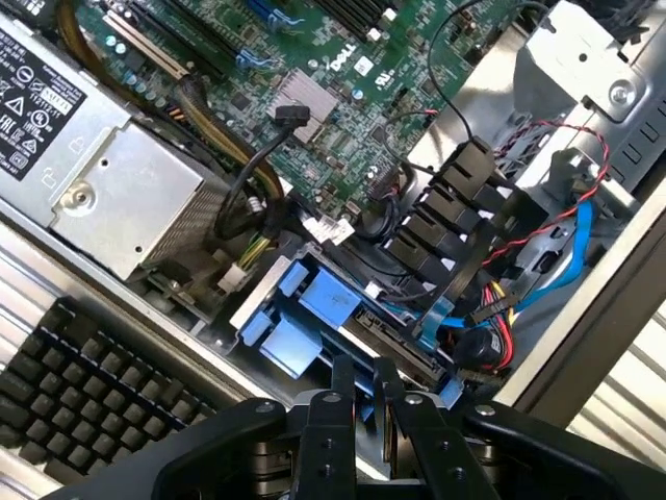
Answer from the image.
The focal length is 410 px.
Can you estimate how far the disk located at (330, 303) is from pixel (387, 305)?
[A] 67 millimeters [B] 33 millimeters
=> A
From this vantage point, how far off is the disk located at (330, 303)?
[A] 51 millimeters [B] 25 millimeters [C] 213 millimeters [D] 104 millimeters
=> C
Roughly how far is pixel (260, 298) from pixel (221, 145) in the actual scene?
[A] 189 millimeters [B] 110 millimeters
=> B
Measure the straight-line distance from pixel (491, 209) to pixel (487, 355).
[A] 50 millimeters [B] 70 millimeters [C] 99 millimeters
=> C
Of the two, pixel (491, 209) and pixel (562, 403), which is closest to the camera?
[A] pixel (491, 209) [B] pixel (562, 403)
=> B
